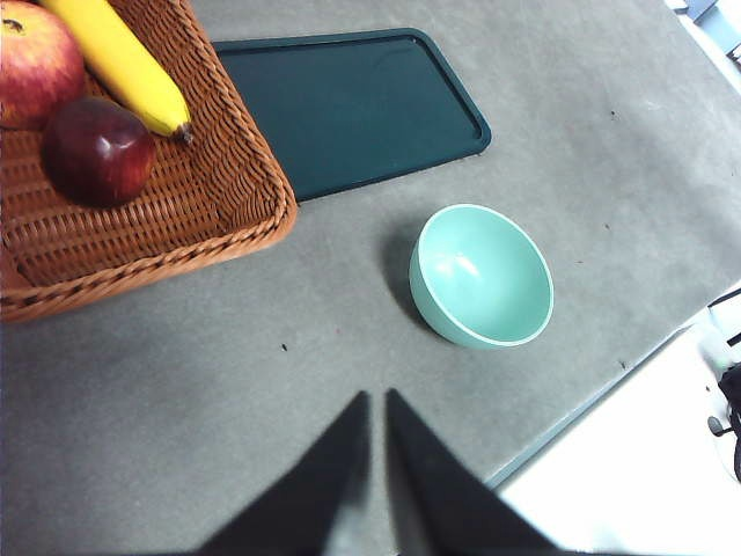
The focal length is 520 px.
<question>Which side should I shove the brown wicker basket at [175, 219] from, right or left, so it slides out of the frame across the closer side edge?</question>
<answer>right</answer>
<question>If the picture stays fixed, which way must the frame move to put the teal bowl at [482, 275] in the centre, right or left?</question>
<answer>right</answer>
